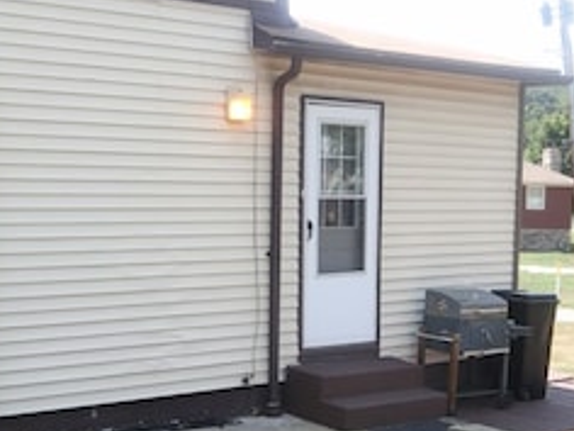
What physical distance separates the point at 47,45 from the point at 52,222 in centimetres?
116

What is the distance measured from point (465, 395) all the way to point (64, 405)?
11.2ft

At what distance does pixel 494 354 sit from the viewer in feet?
27.8

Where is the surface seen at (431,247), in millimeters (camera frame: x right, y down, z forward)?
(1273, 282, 8876)

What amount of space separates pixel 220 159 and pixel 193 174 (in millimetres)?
262

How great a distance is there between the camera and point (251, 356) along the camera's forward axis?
7.71 metres

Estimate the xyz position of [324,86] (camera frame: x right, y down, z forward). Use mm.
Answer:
(299, -1017, 8055)

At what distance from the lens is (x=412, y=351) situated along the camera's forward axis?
8694mm

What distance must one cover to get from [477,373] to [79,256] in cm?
375

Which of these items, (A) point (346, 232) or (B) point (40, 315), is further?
(A) point (346, 232)

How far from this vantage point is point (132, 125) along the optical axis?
7.08m

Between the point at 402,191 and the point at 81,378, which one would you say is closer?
the point at 81,378

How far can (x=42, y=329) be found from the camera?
6.69m

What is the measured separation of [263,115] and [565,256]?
3293cm

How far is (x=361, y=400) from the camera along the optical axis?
757cm

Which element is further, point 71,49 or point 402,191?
point 402,191

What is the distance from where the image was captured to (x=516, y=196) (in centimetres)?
962

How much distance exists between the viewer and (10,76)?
21.4 feet

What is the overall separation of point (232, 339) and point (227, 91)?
73.3 inches

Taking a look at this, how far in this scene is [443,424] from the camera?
7588mm

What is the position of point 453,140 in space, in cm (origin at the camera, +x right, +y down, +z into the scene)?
(148, -66, 898)
